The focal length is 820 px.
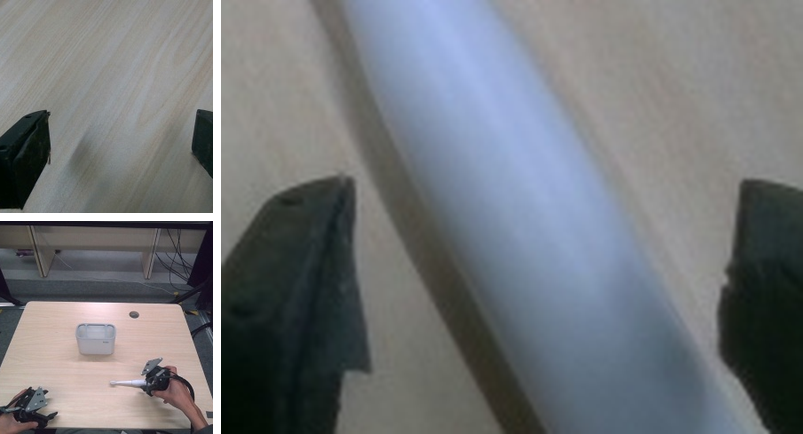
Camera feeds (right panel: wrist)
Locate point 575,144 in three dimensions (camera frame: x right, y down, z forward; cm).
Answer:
(0.8, -0.9, 10.2)

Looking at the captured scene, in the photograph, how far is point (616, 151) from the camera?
14.1 centimetres

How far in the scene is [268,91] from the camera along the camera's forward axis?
130 mm

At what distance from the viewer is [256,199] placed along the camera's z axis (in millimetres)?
128

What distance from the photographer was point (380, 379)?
0.130m

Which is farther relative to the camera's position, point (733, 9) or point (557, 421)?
point (733, 9)

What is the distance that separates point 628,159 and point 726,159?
0.058 ft

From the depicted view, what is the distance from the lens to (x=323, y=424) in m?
0.080

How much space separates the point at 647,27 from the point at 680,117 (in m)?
0.017

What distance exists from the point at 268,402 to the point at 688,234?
9.2cm

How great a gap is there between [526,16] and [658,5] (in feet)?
0.078

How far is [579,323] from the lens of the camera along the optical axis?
0.356 ft

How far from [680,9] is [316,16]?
2.49 inches

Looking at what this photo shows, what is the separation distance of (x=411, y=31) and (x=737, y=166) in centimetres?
6.3

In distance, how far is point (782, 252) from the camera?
0.294 ft

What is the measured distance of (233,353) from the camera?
0.214ft

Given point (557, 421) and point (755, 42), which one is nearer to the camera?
point (557, 421)

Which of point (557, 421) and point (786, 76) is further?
point (786, 76)

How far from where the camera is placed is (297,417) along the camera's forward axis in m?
0.069

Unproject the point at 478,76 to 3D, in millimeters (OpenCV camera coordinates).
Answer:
(-5, -20, 113)

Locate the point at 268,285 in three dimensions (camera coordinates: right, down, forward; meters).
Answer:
(-0.022, 0.006, 0.072)
